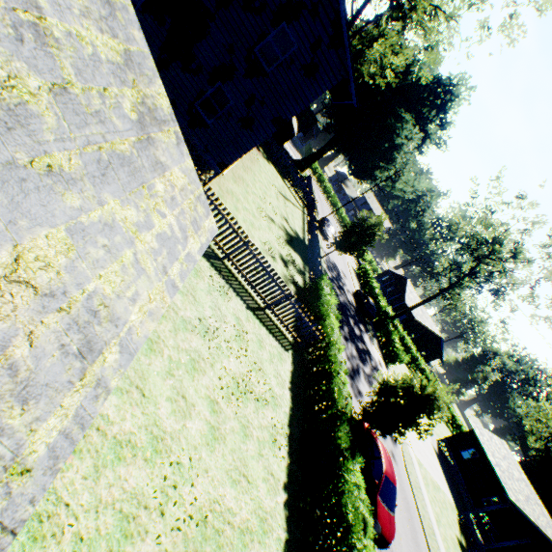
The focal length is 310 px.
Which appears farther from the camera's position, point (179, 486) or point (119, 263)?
point (179, 486)

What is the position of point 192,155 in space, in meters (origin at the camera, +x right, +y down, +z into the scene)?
(-4.52, -6.48, 16.67)

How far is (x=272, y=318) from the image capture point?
15091 mm

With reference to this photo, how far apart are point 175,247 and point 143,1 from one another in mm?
15513

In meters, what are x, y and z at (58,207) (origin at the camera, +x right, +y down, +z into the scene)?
(-1.18, -0.37, 1.66)

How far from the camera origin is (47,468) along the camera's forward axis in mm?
1313

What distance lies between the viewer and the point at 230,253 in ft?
44.2

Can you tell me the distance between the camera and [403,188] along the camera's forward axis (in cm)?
5411

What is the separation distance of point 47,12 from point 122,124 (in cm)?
70

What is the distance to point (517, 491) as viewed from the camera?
1231 inches

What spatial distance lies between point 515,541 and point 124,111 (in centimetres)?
3723

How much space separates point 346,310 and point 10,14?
31.0 m

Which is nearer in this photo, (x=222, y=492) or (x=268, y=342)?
(x=222, y=492)

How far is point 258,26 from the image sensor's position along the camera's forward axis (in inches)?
508

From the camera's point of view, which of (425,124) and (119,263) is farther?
(425,124)

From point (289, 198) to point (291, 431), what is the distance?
27.0m

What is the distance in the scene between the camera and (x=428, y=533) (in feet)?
61.4

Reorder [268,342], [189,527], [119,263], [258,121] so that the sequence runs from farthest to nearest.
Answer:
[258,121] → [268,342] → [189,527] → [119,263]

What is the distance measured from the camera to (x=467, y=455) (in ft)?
129

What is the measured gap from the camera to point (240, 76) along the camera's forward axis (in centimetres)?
1378

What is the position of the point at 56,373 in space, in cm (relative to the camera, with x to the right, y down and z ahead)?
(-105, 47, 144)

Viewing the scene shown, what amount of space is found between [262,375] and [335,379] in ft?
12.1

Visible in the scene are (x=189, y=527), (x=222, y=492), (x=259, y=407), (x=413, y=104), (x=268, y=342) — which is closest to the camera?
(x=189, y=527)
